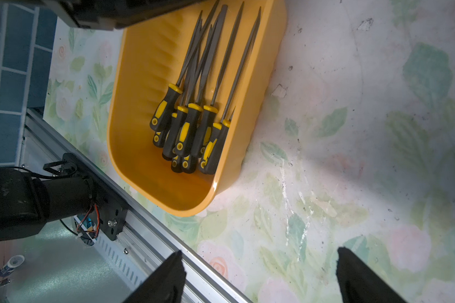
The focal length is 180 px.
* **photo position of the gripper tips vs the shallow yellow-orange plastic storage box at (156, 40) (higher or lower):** lower
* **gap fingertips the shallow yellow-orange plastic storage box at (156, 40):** 23.7 cm
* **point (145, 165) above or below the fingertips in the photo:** above
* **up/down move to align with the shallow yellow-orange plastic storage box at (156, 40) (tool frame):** up by 9.9 cm
